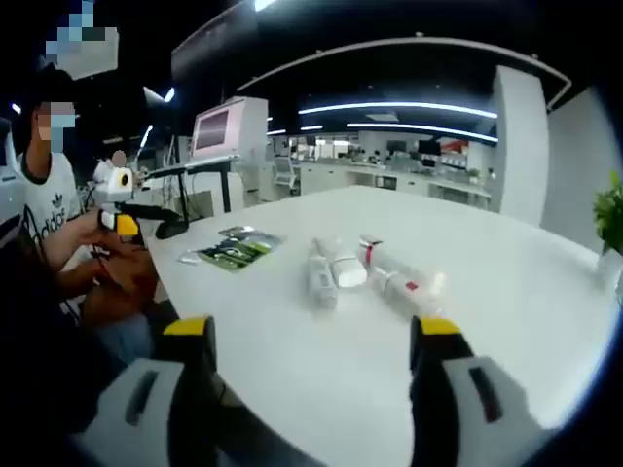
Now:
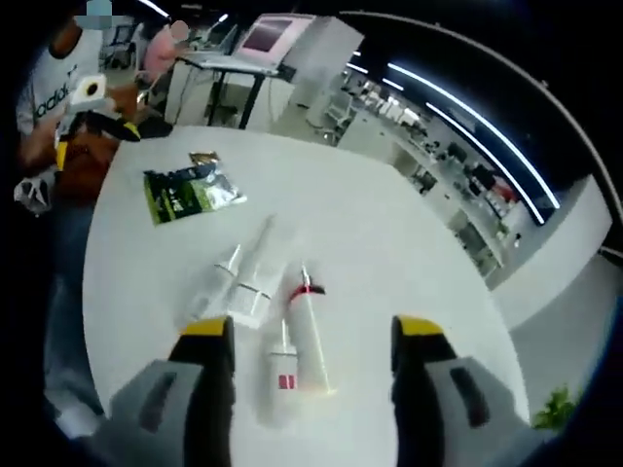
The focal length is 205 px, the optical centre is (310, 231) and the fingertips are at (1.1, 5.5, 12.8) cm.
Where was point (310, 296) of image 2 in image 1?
[377, 246]
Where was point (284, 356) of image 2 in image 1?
[395, 277]
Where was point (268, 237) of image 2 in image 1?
[324, 245]
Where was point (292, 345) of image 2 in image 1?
[393, 271]
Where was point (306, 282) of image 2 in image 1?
[369, 243]
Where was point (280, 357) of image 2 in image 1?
[394, 278]
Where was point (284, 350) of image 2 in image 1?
[392, 274]
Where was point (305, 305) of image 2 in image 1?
[380, 251]
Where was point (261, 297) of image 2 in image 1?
[354, 259]
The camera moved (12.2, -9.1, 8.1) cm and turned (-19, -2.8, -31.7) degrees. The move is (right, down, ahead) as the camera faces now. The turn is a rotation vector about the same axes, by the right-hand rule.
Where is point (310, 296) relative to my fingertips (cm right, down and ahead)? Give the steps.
In image 1: (377, 246)
Lens distortion: small
With the camera's turn undone = (377, 246) rotated by (19, 2.8, 31.7) degrees = (388, 217)
Shift in y = 217 - 296 = -79 px
Pixels from centre = 217 - 231 = -14 px
Depth = (focal length * move down - pixels from centre * move ahead) / shift = (205 * (-9.1) - (-14) * 8.1) / (-79) = (-1865.5 - (-113.4)) / (-79) = -1752.1 / (-79) = 22.2 cm
Right of the camera ~ 0.0 cm
Down from the camera ~ 7.3 cm
From the fingertips = (right, down, depth) - fingertips = (0.0, 7.3, 22.2) - (1.1, 5.5, 12.8) = (-1.1, 1.8, 9.4) cm
Between the fingers? no
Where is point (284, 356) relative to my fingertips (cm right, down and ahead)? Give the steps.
In image 1: (395, 277)
Lens distortion: too large to triangulate
Depth ~ 17.2 cm
Right of the camera ~ -2.5 cm
Down from the camera ~ 12.2 cm
From the fingertips = (right, down, depth) - fingertips = (-2.5, 12.2, 17.2) - (1.1, 5.5, 12.8) = (-3.6, 6.7, 4.4) cm
Between the fingers? no
